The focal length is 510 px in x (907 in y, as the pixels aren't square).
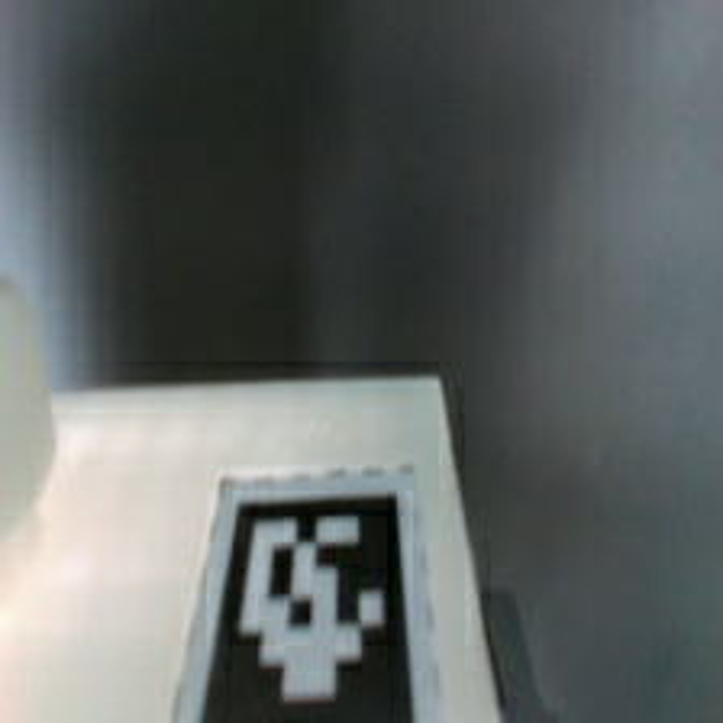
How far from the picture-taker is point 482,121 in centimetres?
12.4

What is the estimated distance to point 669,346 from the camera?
13.9 centimetres

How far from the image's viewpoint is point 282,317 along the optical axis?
0.135 m

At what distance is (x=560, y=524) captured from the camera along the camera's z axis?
0.154 metres

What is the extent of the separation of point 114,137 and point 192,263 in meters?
0.024

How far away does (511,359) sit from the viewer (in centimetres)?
13.9

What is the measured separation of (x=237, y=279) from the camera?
0.434ft

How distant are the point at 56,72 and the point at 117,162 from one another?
0.017m

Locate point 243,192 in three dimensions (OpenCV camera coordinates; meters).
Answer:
(-0.031, -0.023, 0.127)

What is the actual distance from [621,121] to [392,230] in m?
0.057

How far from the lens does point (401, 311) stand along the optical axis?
135 millimetres

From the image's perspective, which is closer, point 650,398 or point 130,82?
point 130,82

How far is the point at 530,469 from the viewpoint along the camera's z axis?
0.148 metres

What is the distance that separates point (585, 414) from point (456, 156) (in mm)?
57

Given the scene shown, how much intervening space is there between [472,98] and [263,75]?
50 millimetres

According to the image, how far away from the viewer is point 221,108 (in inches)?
4.79

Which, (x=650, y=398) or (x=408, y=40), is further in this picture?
(x=650, y=398)

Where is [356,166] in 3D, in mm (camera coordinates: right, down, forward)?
(-2, -26, 126)

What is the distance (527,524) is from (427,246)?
5.9 cm

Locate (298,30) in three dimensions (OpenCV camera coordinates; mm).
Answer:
(-16, -42, 118)
